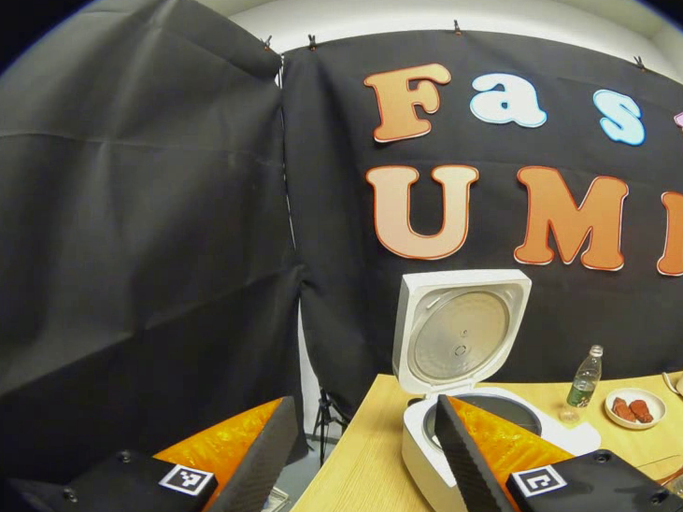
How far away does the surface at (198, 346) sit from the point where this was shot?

Depth: 593 mm.

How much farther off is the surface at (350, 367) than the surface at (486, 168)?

The surface at (350, 367) sits 296 mm further back.

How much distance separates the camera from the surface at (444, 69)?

785 mm or so.

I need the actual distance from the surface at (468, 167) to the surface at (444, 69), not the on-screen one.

The distance is about 427 mm.

